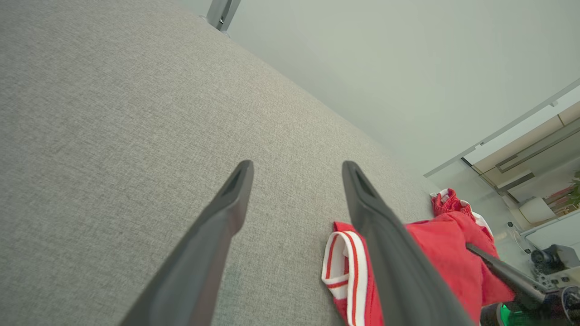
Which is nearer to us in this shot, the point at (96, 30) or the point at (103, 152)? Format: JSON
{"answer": "point at (103, 152)"}
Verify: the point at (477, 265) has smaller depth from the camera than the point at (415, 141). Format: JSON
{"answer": true}
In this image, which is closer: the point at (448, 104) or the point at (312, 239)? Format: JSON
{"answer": "point at (312, 239)"}
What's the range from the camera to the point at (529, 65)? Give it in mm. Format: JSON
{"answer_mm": 585}
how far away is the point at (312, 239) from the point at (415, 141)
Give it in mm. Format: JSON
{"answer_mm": 731}
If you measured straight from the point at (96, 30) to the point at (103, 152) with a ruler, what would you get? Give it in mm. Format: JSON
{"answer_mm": 141}
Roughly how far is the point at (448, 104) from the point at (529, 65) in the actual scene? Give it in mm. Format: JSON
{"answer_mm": 220}
